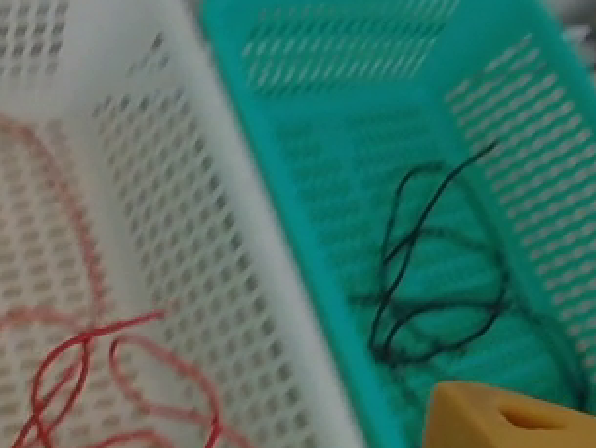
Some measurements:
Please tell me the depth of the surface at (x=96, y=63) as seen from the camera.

419 mm

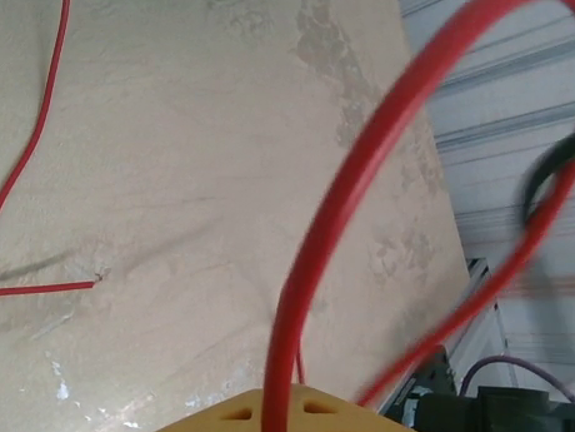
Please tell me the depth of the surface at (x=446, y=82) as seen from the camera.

663 mm

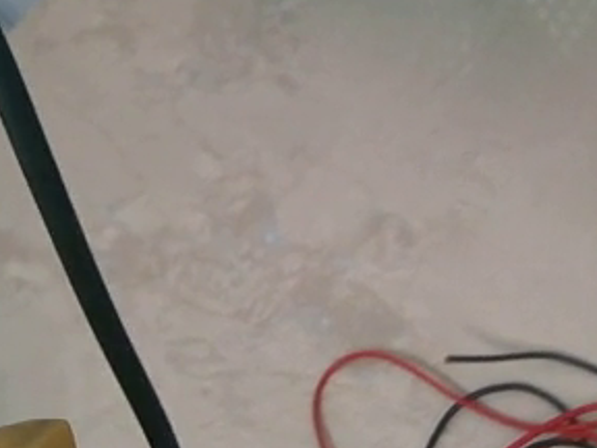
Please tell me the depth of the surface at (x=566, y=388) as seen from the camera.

362 mm

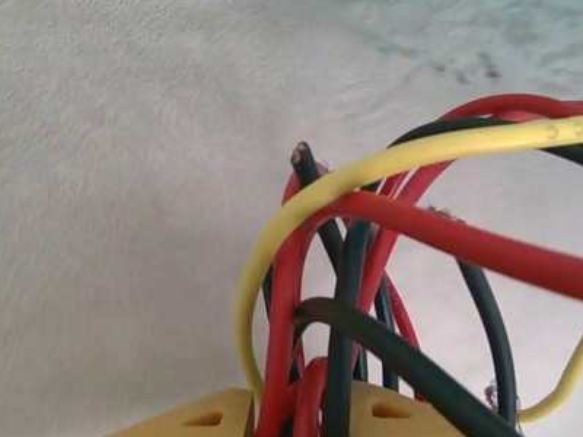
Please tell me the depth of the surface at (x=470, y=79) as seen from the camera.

186 mm

